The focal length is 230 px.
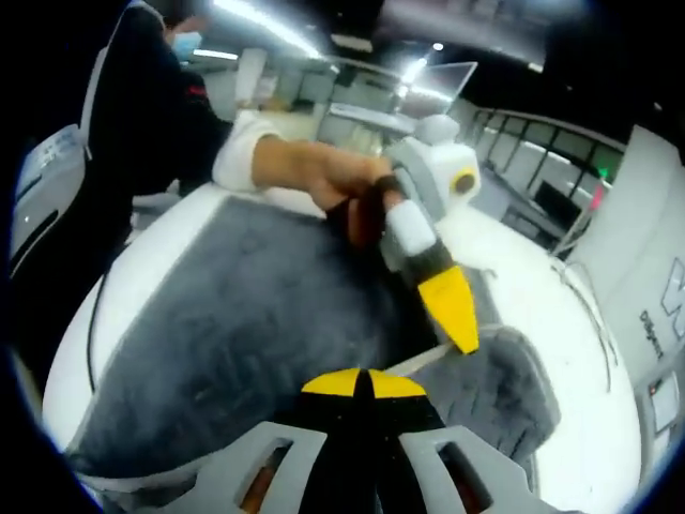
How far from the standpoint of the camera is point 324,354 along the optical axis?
13.7cm

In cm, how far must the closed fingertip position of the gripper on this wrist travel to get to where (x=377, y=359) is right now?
1.9

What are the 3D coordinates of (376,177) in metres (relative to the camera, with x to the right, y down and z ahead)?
(0.017, -0.074, 0.178)

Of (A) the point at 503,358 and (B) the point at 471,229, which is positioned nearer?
(A) the point at 503,358

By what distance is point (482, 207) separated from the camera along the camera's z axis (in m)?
1.925

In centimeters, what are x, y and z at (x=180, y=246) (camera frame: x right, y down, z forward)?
(-17.2, -1.9, 17.2)

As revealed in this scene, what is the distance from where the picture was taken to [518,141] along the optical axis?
3.173 metres

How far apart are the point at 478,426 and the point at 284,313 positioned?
0.160 metres

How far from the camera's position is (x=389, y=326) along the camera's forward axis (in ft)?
0.559

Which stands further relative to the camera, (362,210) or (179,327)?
(362,210)

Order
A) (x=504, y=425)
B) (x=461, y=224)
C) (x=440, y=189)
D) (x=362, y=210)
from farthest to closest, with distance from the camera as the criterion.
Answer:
1. (x=461, y=224)
2. (x=362, y=210)
3. (x=440, y=189)
4. (x=504, y=425)

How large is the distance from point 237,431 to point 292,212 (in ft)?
0.733

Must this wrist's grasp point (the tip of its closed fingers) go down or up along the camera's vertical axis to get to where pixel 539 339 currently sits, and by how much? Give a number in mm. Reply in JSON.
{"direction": "down", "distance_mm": 50}

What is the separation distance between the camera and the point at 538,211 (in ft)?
5.198

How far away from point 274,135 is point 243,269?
7.50 inches

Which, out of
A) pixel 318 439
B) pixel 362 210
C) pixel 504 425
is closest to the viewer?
pixel 318 439

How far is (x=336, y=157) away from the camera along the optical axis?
0.201 meters

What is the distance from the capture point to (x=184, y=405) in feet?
0.268

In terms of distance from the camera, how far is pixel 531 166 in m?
2.914

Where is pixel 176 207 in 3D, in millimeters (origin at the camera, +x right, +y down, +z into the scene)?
(-228, -75, 213)

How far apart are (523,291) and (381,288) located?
11.53 inches

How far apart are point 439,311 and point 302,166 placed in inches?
7.50

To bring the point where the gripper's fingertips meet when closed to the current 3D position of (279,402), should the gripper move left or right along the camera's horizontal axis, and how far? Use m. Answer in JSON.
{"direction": "left", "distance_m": 0.054}

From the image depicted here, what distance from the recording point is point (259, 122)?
0.242m

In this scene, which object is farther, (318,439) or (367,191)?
(367,191)

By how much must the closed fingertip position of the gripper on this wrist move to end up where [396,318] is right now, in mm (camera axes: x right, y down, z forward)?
(21, -13, 50)

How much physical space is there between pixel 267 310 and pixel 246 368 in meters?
0.046
